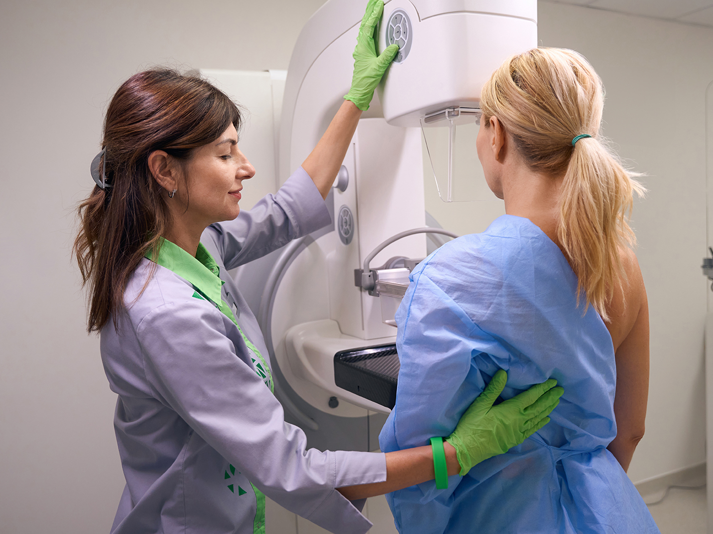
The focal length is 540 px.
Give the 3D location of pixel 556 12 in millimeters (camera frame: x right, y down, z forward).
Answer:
(921, -1172, 2475)

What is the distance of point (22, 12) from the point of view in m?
1.55

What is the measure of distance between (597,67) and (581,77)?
203 cm

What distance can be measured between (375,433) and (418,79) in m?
1.17

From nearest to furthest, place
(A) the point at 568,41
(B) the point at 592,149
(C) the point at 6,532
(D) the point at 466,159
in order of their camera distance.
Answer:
(B) the point at 592,149
(D) the point at 466,159
(C) the point at 6,532
(A) the point at 568,41

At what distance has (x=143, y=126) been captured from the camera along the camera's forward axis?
92 cm

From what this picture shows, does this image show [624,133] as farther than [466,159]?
Yes

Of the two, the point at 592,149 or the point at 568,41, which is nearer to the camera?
the point at 592,149

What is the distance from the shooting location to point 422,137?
1519mm

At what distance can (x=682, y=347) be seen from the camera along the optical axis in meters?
2.93

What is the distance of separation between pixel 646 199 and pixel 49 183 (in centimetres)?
273

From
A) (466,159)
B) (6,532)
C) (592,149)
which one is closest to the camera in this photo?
(592,149)

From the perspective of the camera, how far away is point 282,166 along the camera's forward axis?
170 cm

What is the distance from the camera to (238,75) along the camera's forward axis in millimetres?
1691

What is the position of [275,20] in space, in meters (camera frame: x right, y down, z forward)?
(-0.28, -0.85, 1.86)

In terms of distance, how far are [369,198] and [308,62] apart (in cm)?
41

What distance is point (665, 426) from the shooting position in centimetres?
292

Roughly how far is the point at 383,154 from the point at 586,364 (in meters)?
0.79

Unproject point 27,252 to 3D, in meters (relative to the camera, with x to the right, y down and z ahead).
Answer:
(-0.96, -0.04, 1.59)

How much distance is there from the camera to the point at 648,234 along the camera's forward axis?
111 inches

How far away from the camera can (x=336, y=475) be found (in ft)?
2.86

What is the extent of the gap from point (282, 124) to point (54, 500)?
1.34 metres

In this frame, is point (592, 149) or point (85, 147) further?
point (85, 147)
